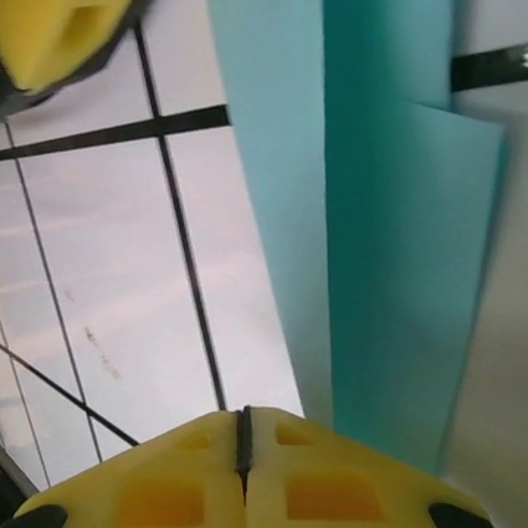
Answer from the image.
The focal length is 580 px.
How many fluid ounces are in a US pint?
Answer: There are 16 US fluid ounces in a US pint.
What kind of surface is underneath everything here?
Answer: A shiny white surface with dark lines
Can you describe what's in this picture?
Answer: Yellow gripper fingers are seen close up in front of folded or overlapping teal sheets, which lie on a glossy white surface crossed by dark lines.
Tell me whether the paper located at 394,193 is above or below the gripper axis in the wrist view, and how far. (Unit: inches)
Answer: 1.7 in up
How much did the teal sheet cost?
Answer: I can't tell its price from a photo.
